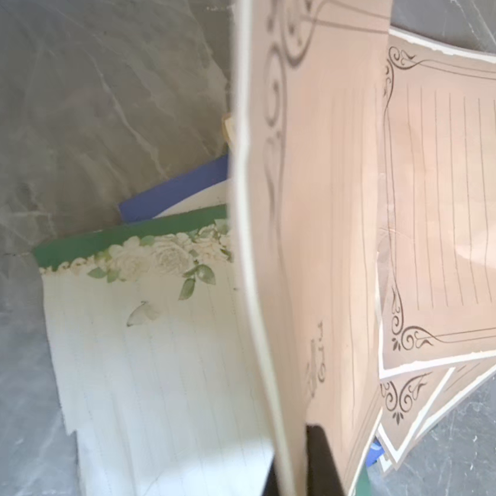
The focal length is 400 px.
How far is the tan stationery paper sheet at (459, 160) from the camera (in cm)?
23.3
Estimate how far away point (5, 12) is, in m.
0.144
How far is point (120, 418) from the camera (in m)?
0.142
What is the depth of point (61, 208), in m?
0.148
